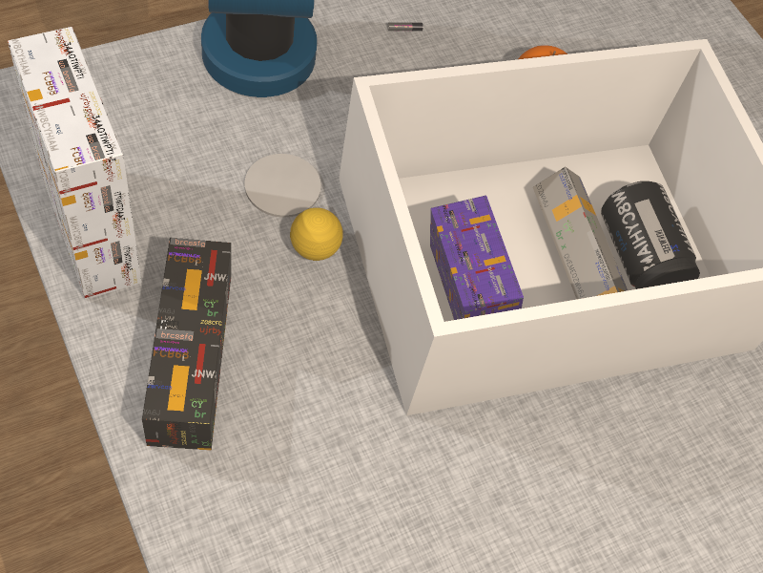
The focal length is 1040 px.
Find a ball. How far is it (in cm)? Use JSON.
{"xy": [316, 234], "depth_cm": 108.7}
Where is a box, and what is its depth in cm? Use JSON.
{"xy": [78, 159], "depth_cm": 89.6}
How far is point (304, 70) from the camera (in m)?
1.235
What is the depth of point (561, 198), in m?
1.158
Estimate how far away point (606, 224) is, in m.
1.171
